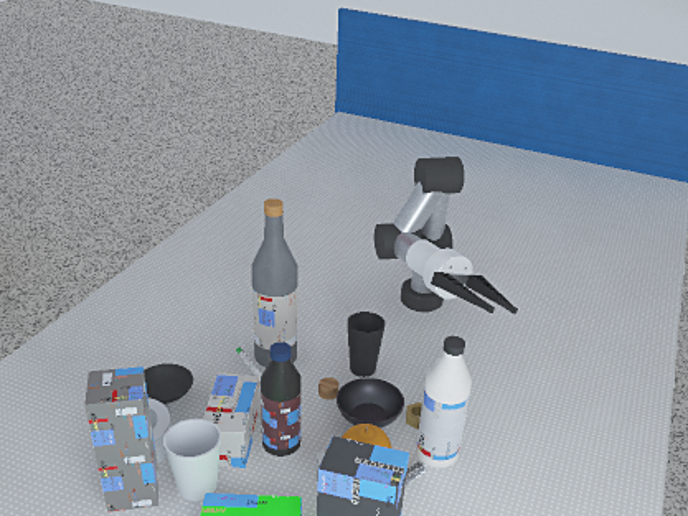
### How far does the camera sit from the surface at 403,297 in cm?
149 cm.

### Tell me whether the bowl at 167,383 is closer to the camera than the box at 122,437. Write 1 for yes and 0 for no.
0

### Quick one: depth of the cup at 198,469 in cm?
100 cm.

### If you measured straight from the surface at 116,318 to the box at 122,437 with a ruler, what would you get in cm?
49 cm.

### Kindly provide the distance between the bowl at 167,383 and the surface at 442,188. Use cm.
59 cm.

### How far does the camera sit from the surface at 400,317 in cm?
146 cm.

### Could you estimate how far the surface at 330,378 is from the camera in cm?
125 cm.

